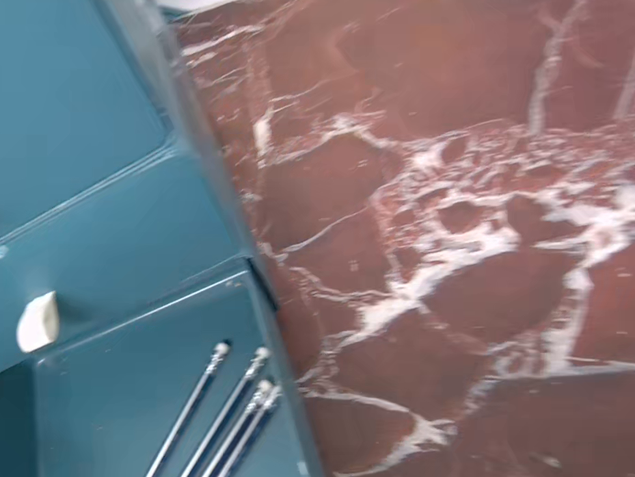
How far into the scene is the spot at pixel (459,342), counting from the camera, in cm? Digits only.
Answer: 26.6
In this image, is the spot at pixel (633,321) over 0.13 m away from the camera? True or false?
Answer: True
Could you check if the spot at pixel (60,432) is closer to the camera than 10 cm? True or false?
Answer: False
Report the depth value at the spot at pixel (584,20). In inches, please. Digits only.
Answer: 14.0
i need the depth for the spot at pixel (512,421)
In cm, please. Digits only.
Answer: 24.3
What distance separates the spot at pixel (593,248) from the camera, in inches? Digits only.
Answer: 11.0
